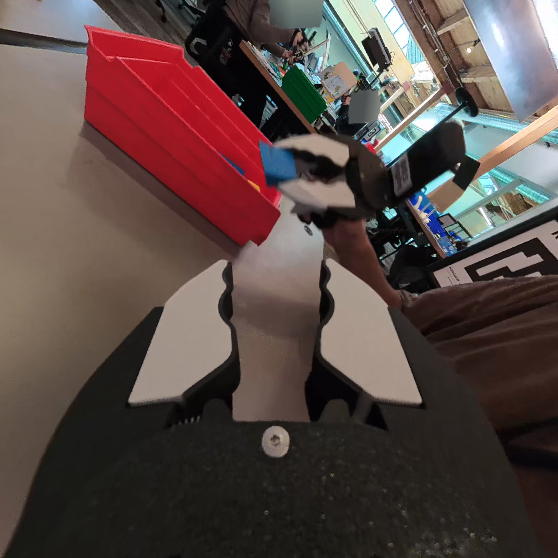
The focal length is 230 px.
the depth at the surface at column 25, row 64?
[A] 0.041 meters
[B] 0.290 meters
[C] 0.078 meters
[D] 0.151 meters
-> [B]
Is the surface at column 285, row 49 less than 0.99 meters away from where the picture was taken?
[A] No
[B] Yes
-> [A]
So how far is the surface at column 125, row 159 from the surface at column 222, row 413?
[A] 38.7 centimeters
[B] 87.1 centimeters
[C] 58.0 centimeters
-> [A]
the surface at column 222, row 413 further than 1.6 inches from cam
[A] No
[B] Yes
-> [B]
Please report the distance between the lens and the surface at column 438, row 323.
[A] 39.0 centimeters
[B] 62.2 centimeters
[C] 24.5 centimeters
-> [A]
